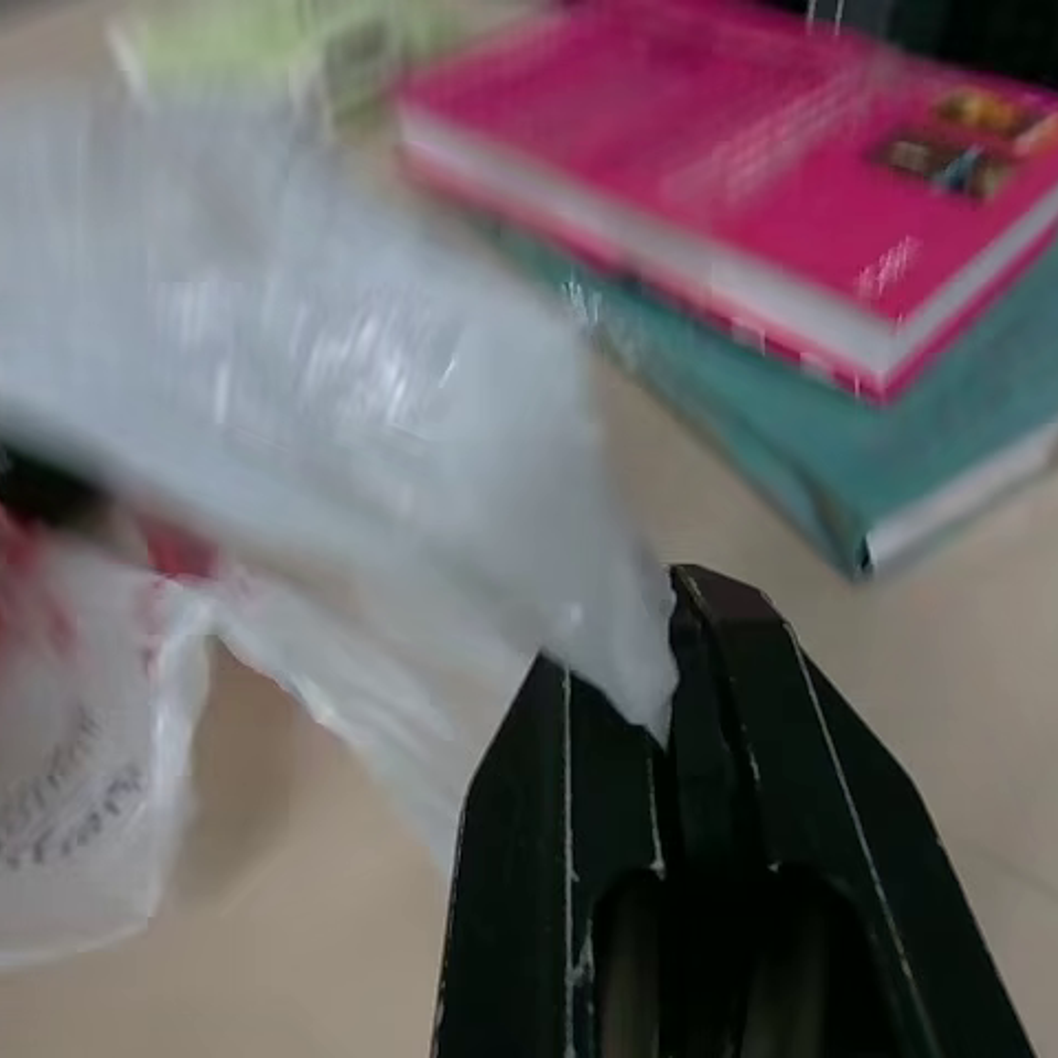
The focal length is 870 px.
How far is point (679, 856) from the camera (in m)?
0.060
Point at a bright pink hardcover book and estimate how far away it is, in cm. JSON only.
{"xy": [827, 192], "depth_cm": 28.0}
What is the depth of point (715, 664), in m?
0.071
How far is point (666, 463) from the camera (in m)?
0.288
